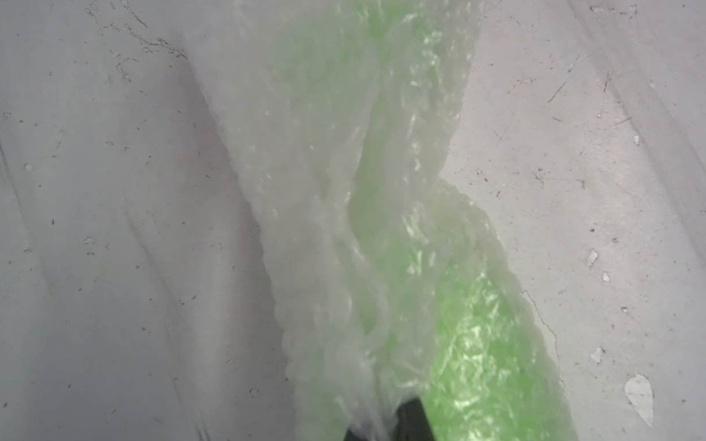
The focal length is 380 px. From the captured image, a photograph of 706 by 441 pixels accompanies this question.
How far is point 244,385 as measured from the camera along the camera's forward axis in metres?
0.188

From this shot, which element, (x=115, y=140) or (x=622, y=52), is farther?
(x=115, y=140)

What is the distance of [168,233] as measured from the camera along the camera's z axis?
20.4 cm

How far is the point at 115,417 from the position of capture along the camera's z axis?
0.197 m

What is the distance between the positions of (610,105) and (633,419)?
132 mm

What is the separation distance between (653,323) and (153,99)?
26.4 centimetres

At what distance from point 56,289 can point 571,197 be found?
10.01 inches

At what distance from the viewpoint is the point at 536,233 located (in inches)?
6.70

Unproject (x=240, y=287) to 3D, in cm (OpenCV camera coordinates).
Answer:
(-5.2, 2.9, 19.4)

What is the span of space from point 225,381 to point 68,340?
81 millimetres

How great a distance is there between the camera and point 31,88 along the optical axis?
229 mm

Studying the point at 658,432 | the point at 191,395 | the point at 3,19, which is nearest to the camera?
the point at 658,432

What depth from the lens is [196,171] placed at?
0.205m

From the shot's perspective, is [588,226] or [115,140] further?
[115,140]

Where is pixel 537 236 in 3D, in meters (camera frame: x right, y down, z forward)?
(0.086, 0.007, 0.170)

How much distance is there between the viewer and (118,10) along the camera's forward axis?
0.226 metres

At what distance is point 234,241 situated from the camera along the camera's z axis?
0.197 metres

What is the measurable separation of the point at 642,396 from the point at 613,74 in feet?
0.455

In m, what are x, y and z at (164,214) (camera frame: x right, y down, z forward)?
(-0.093, -0.004, 0.205)

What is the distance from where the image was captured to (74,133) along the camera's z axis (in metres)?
0.220

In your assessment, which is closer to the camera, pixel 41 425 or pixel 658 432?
pixel 658 432

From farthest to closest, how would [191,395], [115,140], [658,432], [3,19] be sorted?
[3,19] → [115,140] → [191,395] → [658,432]
